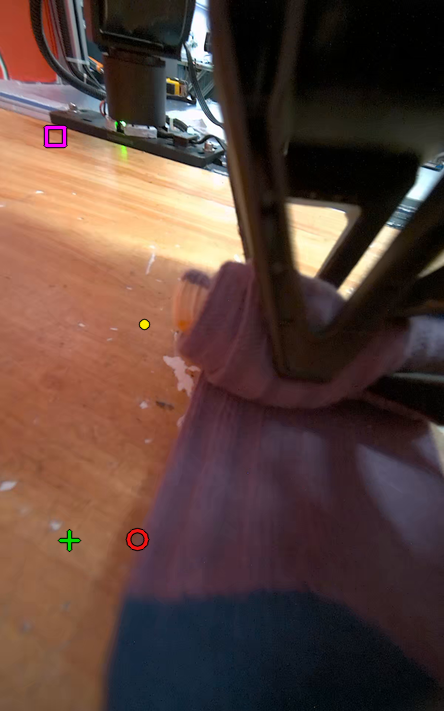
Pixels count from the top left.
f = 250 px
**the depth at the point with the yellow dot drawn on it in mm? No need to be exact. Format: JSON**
{"value_mm": 110}

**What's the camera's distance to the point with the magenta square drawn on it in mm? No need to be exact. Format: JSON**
{"value_mm": 255}

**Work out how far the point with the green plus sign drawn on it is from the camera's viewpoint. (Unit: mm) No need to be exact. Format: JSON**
{"value_mm": 61}

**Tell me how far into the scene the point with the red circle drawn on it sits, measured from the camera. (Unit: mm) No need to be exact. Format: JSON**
{"value_mm": 63}

